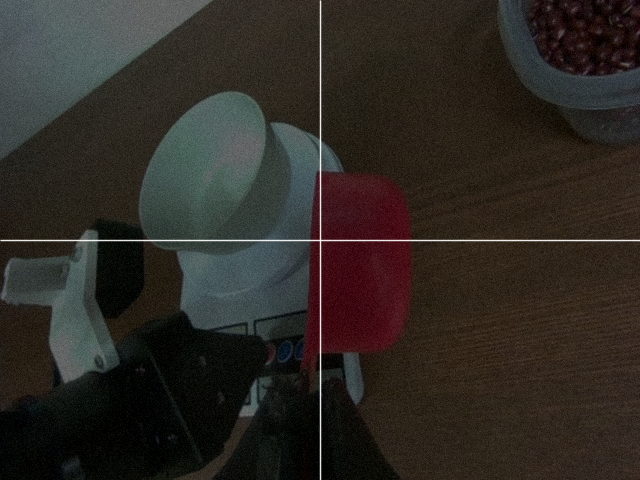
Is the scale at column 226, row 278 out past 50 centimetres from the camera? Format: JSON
{"answer": false}
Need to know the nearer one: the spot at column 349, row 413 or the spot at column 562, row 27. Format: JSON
{"answer": "spot at column 349, row 413"}
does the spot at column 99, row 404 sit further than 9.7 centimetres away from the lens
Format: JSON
{"answer": true}
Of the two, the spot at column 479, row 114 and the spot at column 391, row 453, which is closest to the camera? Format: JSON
{"answer": "spot at column 391, row 453"}
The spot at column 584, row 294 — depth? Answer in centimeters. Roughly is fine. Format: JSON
{"answer_cm": 22}
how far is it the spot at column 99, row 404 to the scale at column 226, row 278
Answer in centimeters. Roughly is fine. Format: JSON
{"answer_cm": 14}
